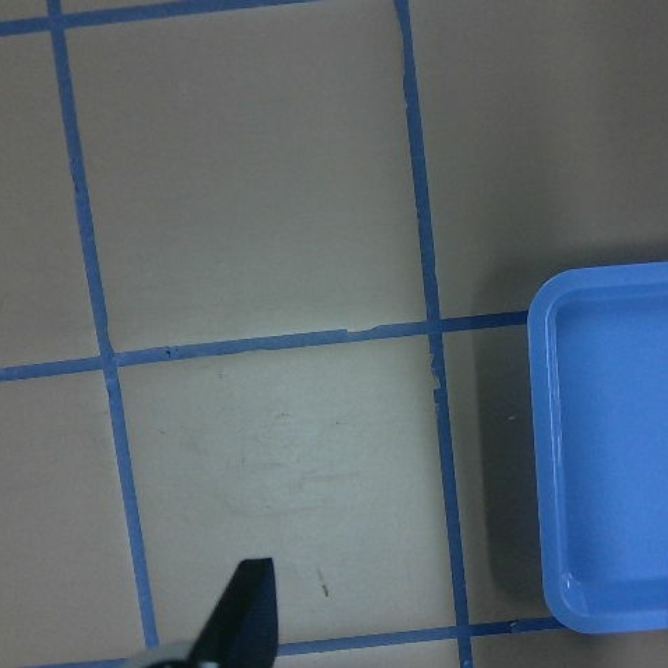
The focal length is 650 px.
Could you tell me how far to the left or right the tray near x=651, y=354 is from the fingers?
Answer: 158mm to the right
what's the forward distance to the tray near x=651, y=354 from the fingertips along the gripper's pointing direction
Answer: 321mm
